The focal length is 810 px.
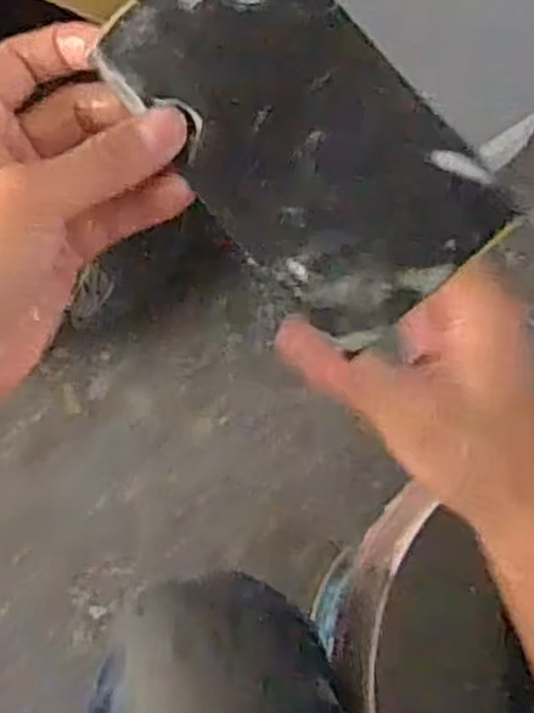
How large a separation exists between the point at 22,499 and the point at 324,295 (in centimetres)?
64.2

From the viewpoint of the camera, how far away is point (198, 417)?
2.765 feet

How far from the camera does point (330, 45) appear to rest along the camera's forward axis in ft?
0.864

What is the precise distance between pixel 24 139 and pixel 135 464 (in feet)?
1.972

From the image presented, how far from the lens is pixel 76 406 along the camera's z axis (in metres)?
0.839

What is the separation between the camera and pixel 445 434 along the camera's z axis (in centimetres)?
31.7

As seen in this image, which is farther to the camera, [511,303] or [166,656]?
[166,656]

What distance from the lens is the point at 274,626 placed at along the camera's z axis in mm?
436

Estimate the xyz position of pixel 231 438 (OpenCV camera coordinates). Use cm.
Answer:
(-3.8, 8.1, 83.2)

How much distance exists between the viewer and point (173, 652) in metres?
0.410

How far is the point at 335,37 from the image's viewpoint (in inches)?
10.34

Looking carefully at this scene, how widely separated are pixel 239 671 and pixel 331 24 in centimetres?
30.2

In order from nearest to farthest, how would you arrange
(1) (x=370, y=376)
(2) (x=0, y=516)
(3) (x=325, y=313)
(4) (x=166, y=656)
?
(3) (x=325, y=313)
(1) (x=370, y=376)
(4) (x=166, y=656)
(2) (x=0, y=516)

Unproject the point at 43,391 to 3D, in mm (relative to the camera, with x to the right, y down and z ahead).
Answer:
(-234, 36, 831)

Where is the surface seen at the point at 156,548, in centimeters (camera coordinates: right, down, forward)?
(-11.3, 19.0, 82.4)

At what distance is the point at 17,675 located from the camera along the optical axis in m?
0.794

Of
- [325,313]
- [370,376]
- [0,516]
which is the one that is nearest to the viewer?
[325,313]

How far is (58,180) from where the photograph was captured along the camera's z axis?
0.239 m

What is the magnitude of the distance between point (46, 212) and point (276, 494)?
597 millimetres

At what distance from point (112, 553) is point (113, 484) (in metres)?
0.066

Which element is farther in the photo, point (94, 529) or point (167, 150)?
point (94, 529)

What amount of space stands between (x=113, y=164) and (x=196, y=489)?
0.614m

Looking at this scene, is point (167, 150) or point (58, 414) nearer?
point (167, 150)
